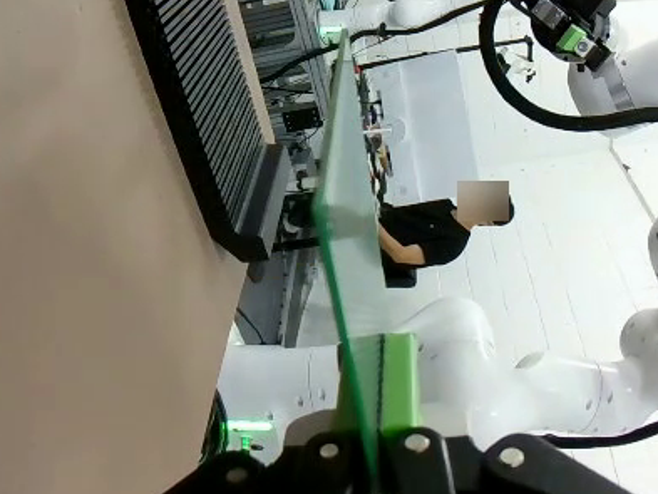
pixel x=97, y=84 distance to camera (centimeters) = 38.3
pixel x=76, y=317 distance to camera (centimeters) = 33.5
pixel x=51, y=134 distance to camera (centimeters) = 32.5
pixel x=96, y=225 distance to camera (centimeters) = 36.7
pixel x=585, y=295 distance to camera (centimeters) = 367.7
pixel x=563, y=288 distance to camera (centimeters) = 376.0
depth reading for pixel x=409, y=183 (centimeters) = 255.5
